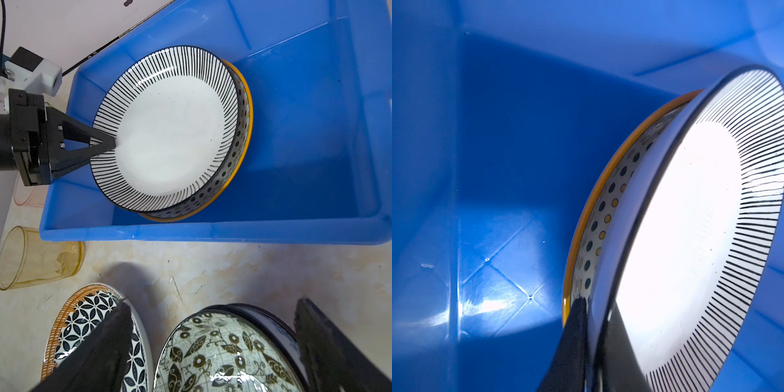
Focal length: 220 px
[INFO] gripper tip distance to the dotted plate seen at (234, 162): 6.0 inches
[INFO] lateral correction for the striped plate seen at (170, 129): 2.1 inches to the left
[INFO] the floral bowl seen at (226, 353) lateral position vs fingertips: 0.5 inches to the right
